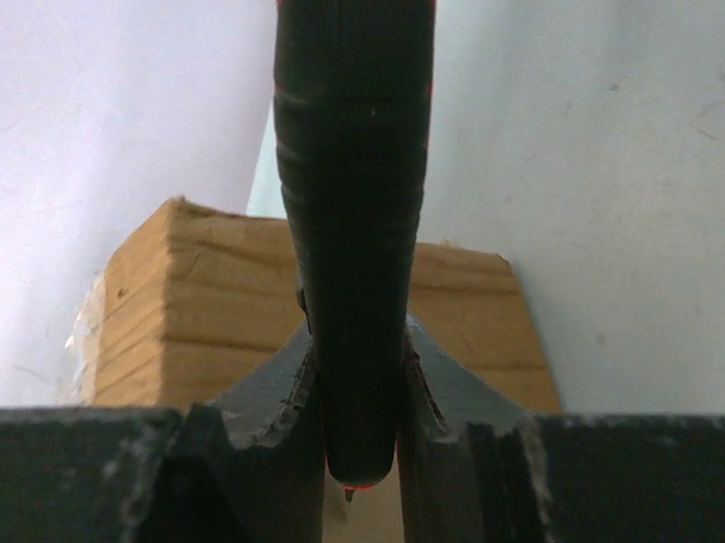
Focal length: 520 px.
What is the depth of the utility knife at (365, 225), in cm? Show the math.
Physical size ≈ 1.8 cm
Edges: (290, 223), (416, 228)
Size in the image = sqrt((416 - 290)^2 + (228 - 223)^2) = 126 px
Depth = focal length * physical size / size in the image = 520 * 1.8 / 126 = 7.4 cm
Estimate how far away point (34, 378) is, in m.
0.660
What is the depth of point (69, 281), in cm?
66.7
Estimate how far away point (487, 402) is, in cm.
8.1
